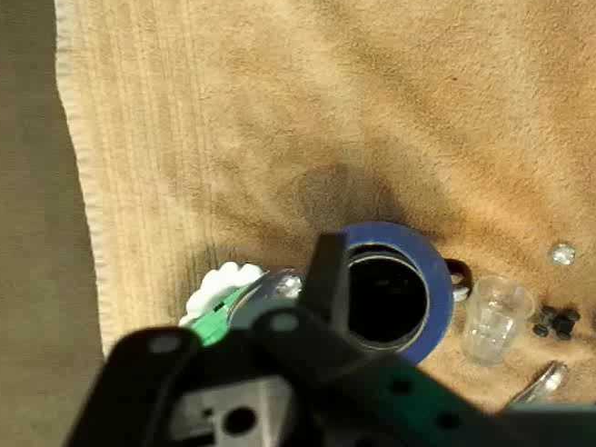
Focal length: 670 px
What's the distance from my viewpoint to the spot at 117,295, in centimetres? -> 61.1 cm.
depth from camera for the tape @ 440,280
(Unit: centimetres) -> 44.3 cm.
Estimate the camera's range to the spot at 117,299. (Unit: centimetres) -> 61.2 cm.
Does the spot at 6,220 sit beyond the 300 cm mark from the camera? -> No.
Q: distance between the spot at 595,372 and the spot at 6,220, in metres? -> 1.291 m.
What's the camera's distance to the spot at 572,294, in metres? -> 0.531 m.
